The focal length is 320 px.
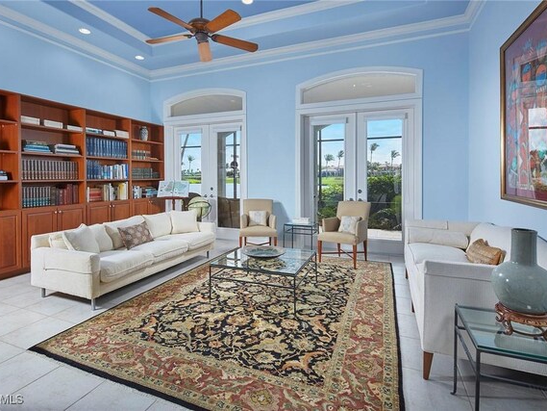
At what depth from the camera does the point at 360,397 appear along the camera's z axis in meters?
1.90

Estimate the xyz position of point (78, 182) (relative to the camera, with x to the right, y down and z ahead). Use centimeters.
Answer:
(-321, -38, 520)

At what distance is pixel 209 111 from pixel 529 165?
216 inches

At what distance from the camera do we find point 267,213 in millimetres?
5663

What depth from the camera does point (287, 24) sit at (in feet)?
16.3

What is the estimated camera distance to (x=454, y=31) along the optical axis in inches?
192

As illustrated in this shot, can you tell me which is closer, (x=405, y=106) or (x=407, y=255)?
(x=407, y=255)

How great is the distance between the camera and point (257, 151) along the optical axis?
6.13 m

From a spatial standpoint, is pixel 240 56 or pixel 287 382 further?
pixel 240 56

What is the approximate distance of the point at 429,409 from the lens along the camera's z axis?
5.99 feet

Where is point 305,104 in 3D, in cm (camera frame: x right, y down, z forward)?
(55, -179, 571)

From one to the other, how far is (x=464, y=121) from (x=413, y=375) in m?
4.15

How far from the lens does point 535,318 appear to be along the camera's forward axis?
65.0 inches

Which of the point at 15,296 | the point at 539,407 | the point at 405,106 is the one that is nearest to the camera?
the point at 539,407

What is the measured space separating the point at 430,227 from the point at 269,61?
13.1 feet

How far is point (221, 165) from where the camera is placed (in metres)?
6.68

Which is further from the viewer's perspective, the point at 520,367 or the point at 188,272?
the point at 188,272

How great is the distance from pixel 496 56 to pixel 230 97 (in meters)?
4.42

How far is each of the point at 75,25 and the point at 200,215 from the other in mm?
3630

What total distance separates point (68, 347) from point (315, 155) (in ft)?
15.4

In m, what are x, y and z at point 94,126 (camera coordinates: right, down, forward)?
(-3.23, -1.42, 5.72)

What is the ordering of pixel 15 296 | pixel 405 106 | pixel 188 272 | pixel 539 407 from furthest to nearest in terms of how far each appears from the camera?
pixel 405 106
pixel 188 272
pixel 15 296
pixel 539 407

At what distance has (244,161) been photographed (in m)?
6.24
